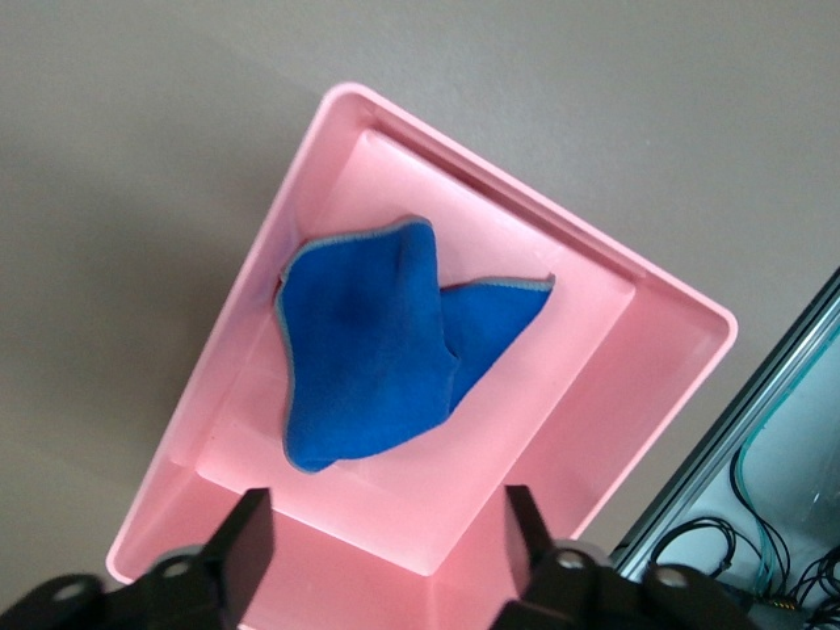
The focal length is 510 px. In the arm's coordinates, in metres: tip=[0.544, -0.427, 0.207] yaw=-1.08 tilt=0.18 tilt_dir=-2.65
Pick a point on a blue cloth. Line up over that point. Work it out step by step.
Blue cloth: pixel (386, 348)
Spot straight below the gripper: (402, 341)
Error right in the image ≈ -0.011 m
Error up in the image ≈ -0.008 m
Image right, in the arm's axes = (cos(yaw), sin(yaw)) = (cos(-1.08), sin(-1.08)) = (0.471, -0.882)
Image up, in the arm's axes = (-sin(yaw), cos(yaw)) = (0.882, 0.471)
Move = error right × image right + error up × image up = -0.011 × (0.471, -0.882) + (-0.008) × (0.882, 0.471) = (-0.012, 0.006) m
Goal = tip + move = (0.544, -0.427) + (-0.012, 0.006) = (0.532, -0.421) m
Distance to move = √((-0.012)² + 0.006²) = 0.013 m
Lined up already (within 0.02 m)? 0.013 < 0.02, so yes
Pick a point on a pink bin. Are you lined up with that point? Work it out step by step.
Pink bin: pixel (391, 537)
Spot straight below the gripper: (402, 341)
Error right in the image ≈ -0.015 m
Error up in the image ≈ -0.194 m
Image right, in the arm's axes = (cos(yaw), sin(yaw)) = (cos(-1.08), sin(-1.08)) = (0.471, -0.882)
Image up, in the arm's axes = (-sin(yaw), cos(yaw)) = (0.882, 0.471)
Move = error right × image right + error up × image up = -0.015 × (0.471, -0.882) + (-0.194) × (0.882, 0.471) = (-0.178, -0.078) m
Goal = tip + move = (0.544, -0.427) + (-0.178, -0.078) = (0.366, -0.505) m
Distance to move = √((-0.178)² + (-0.078)²) = 0.194 m
Lined up (within 0.02 m)? 0.194 ≥ 0.02, so no
